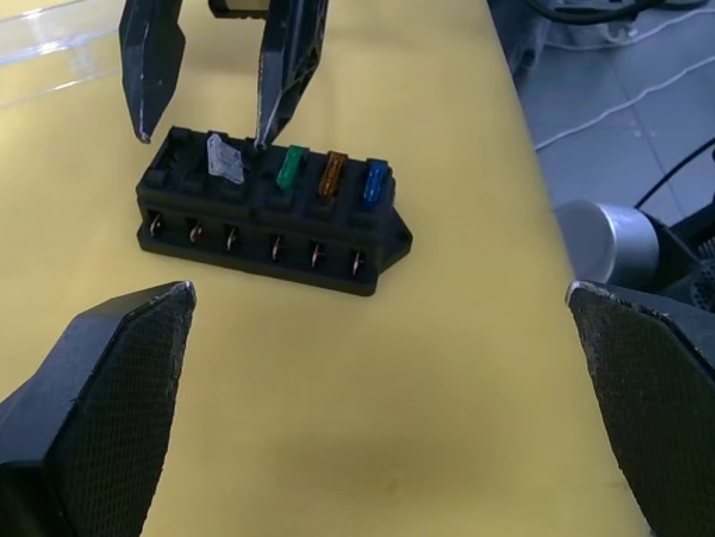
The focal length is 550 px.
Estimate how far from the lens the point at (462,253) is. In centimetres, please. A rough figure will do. 22 centimetres
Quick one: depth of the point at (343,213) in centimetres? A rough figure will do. 19 centimetres
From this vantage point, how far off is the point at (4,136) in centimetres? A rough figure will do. 24 centimetres
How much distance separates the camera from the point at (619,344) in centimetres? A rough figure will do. 9 centimetres
